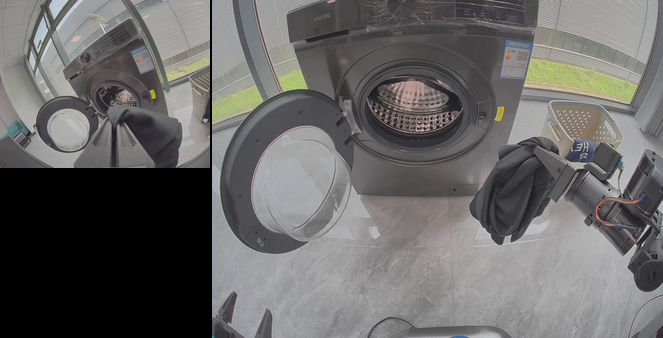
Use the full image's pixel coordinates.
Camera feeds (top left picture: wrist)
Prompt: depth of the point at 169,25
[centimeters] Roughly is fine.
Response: 57 centimeters

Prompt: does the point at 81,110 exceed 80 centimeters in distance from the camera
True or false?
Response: false

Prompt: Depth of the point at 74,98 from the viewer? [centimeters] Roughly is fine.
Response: 51 centimeters

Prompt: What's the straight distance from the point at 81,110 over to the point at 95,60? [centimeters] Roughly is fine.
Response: 36 centimeters

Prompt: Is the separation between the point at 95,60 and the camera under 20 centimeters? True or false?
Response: false

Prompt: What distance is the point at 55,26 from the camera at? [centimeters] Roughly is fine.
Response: 130 centimeters

